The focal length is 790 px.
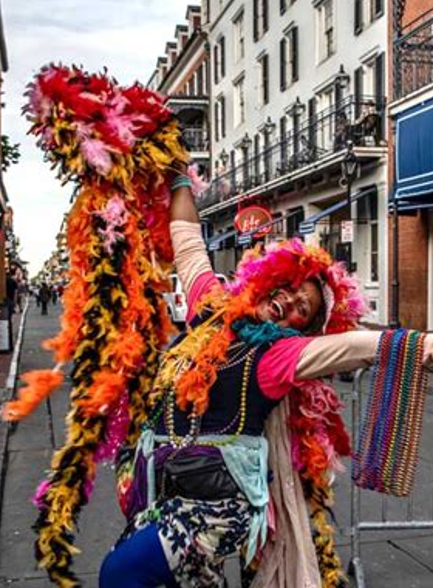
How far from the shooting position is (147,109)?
263cm

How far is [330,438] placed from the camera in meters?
2.85

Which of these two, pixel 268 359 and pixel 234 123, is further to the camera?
pixel 234 123

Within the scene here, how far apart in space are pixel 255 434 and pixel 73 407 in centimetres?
65

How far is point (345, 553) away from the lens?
4877mm

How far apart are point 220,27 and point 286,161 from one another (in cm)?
1480

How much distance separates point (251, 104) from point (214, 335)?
118 ft

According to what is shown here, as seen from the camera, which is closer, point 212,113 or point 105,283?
point 105,283

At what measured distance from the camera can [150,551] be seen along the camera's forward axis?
2.34 m

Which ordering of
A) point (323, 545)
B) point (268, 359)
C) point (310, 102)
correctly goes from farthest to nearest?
point (310, 102)
point (323, 545)
point (268, 359)

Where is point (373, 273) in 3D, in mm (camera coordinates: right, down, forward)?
(4842, -631, 24772)

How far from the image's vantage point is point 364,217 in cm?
2522

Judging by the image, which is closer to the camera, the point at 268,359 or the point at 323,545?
the point at 268,359

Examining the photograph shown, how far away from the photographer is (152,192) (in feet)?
9.12

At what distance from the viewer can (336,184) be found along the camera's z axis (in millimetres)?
27458

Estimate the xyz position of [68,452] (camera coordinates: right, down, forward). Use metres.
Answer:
(-0.50, 0.54, 2.66)

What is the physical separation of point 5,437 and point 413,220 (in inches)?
645

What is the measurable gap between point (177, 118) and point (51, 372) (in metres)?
0.96

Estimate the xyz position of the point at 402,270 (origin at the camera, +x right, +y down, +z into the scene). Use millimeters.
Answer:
(5284, -667, 22798)

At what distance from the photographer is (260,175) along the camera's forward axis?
3503 centimetres

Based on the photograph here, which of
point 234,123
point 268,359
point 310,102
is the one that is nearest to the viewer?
point 268,359

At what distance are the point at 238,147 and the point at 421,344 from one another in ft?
124

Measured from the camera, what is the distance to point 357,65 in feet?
84.1
